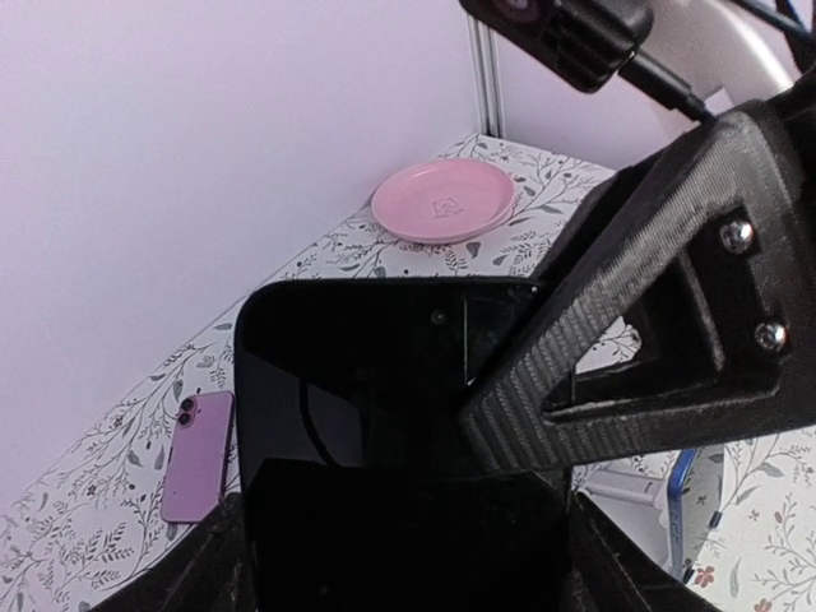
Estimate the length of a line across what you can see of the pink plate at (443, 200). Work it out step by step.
Physical span ≈ 19.2 cm
Opposite edges: (372, 201), (511, 201)
Span in pixels = 511 − 372 = 139 px
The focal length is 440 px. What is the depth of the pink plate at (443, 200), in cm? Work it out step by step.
Depth = focal length × physical span ÷ span in pixels = 440 × 19.2 ÷ 139 = 60.8 cm
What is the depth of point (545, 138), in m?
0.720
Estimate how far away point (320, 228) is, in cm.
60.2
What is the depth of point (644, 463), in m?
0.306
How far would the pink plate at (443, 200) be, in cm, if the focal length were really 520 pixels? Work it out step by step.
Depth = focal length × physical span ÷ span in pixels = 520 × 19.2 ÷ 139 = 71.8 cm
